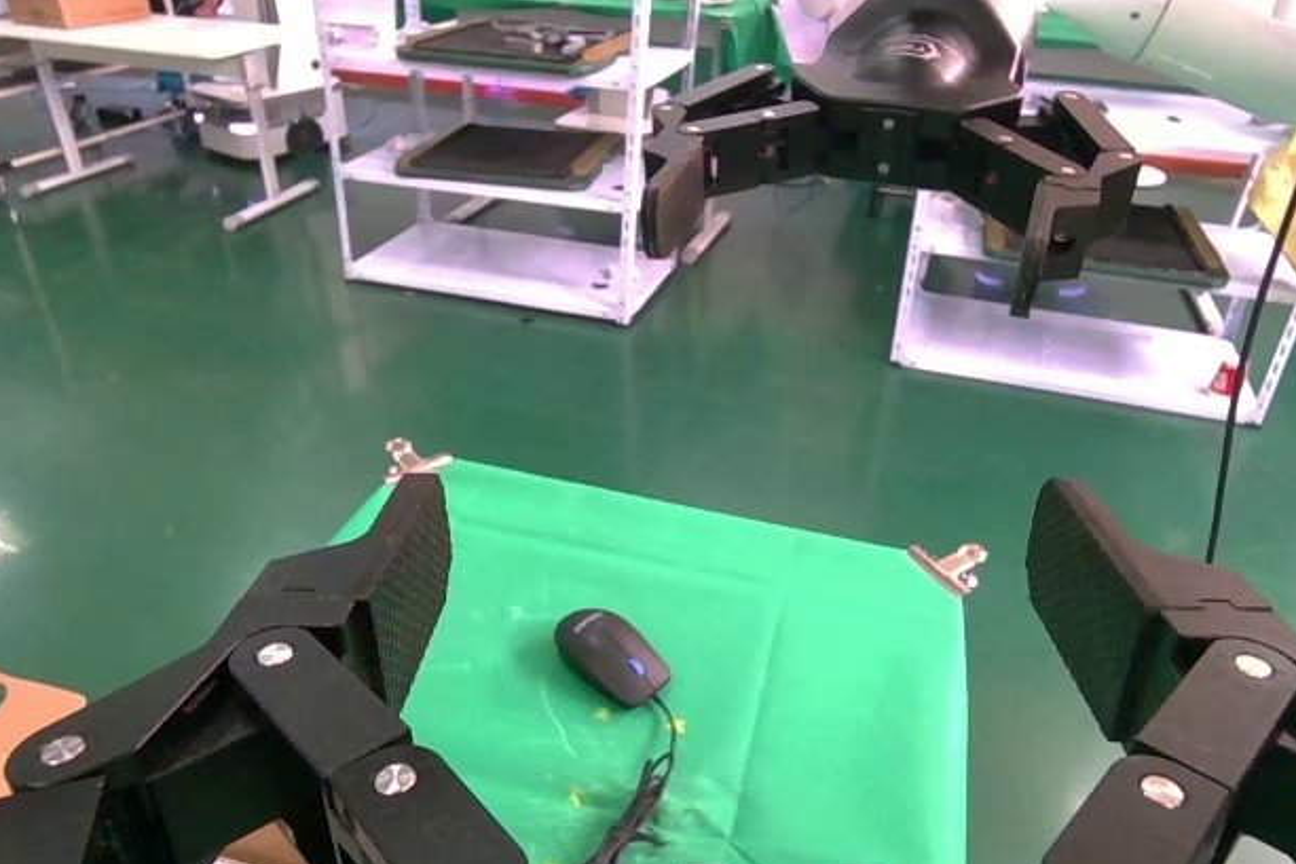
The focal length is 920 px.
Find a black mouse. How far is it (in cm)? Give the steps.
Location: (603, 647)
Edges: (568, 614), (650, 696)
Span in pixels = √((650 - 568)² + (696 - 614)²) = 116 px
Physical span ≈ 9.3 cm
Distance = focal length · physical span / span in pixels = 920 · 9.3 / 116 = 73.8 cm
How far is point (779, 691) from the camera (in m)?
0.726
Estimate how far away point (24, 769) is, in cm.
8.9
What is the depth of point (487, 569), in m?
0.822
